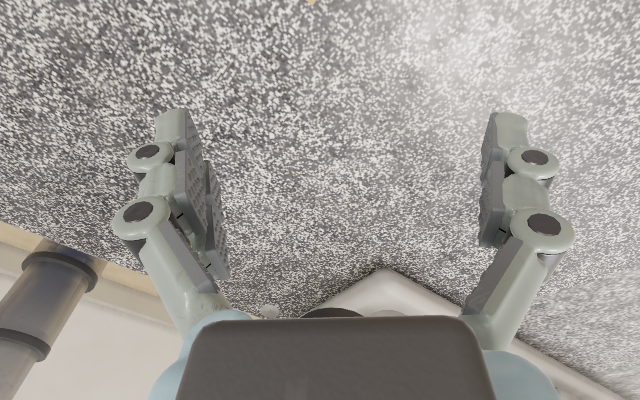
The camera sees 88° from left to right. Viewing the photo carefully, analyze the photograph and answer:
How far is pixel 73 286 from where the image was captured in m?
0.69

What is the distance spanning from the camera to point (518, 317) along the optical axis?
0.08m

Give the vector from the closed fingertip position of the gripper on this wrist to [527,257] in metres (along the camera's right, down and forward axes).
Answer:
(0.043, 0.039, -0.061)

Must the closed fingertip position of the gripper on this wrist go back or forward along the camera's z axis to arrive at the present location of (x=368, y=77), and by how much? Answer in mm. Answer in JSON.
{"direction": "forward", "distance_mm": 185}

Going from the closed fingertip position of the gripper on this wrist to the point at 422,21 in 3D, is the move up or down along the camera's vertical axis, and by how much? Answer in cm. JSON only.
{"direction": "up", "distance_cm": 13.2}

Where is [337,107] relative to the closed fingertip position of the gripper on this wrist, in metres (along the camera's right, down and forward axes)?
(0.010, -0.073, 0.209)

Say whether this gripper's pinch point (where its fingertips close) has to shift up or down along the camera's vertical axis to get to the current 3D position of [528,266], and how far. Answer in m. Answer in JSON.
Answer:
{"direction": "down", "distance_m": 0.041}

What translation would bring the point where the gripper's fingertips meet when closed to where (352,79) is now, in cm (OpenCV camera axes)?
(2.4, -9.5, 18.7)

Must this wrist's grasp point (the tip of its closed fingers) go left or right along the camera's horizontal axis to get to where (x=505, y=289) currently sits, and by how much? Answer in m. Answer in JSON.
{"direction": "right", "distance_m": 0.034}

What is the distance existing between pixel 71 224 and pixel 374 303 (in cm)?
47.8

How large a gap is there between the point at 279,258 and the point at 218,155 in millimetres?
212

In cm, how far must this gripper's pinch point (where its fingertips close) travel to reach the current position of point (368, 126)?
23.5

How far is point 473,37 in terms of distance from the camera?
300 millimetres

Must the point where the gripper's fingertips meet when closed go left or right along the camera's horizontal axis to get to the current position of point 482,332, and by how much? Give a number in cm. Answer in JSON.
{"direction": "right", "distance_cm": 2.7}

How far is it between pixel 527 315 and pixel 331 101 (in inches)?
23.25

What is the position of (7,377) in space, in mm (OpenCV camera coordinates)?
(-530, 301, 565)

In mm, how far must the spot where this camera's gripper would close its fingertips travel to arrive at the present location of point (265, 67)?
218

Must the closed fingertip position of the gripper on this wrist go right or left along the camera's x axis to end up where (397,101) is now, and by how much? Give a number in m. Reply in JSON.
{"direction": "right", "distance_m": 0.072}

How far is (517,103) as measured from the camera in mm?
343

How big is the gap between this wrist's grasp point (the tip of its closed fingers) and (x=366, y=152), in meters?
0.25
